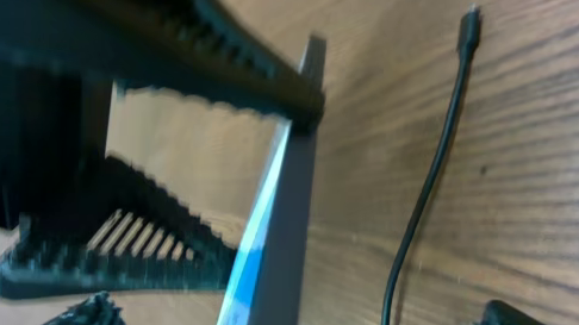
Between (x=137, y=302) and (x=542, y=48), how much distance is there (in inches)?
24.35

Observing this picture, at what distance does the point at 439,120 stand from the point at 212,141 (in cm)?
35.3

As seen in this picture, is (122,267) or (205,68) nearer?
(205,68)

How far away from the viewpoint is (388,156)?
247mm

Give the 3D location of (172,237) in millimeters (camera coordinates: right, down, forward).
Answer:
(-47, 31, 158)

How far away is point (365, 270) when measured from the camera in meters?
0.236

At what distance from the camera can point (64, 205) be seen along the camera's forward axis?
0.481ft

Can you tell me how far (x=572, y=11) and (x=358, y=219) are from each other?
159mm

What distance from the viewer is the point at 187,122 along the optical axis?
2.117ft

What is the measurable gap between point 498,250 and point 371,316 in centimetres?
8.5

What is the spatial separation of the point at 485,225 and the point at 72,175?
7.21 inches

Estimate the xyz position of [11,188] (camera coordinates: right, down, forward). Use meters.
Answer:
(-0.088, 0.008, 0.125)

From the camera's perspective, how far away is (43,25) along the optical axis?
0.245ft

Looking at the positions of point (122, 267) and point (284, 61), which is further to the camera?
point (122, 267)

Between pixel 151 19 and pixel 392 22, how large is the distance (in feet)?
0.780

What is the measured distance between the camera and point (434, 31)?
247mm

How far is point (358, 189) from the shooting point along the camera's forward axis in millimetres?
262

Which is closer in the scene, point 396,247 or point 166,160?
point 396,247

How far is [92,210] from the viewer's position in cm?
14.8

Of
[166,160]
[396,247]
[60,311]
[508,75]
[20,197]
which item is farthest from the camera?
[60,311]

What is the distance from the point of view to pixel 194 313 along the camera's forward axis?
421mm

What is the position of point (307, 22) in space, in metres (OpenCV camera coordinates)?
(0.019, -0.142, 0.397)

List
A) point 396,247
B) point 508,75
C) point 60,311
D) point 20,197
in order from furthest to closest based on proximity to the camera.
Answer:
1. point 60,311
2. point 396,247
3. point 508,75
4. point 20,197
